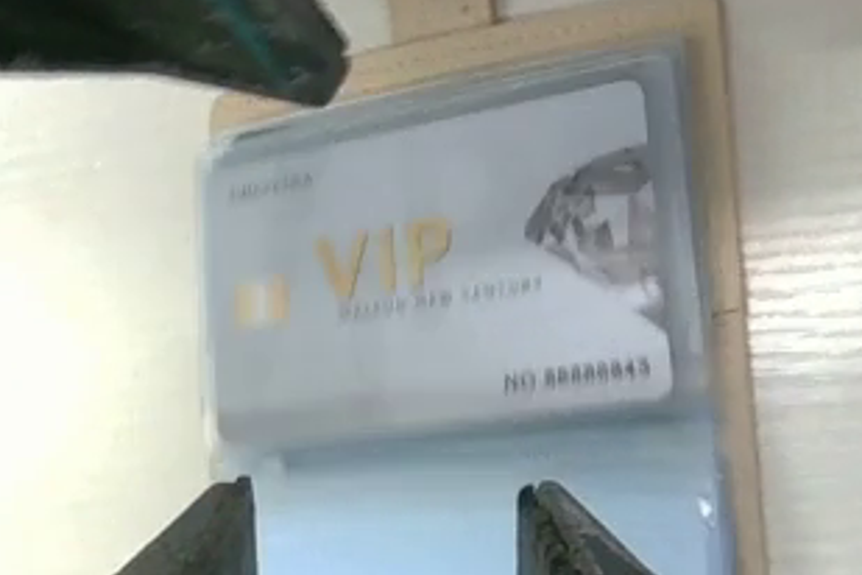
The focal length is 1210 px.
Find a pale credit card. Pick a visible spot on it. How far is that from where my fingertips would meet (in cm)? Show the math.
Where the fingertips would meet: at (382, 503), depth ≈ 15.0 cm
Pale credit card: at (439, 249), depth ≈ 21.2 cm
Ahead = object depth - fingertip depth = 21.2 - 15.0 = 6.2 cm
Right of the fingertips ≈ 0.9 cm
Down from the fingertips ≈ -3.7 cm
Straight-line distance = sqrt(ahead^2 + right^2 + down^2) = sqrt(6.2^2 + 0.9^2 + (-3.7)^2) = 7.3 cm
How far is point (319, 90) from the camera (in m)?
0.190
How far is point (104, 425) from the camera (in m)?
0.251
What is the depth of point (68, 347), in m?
0.258
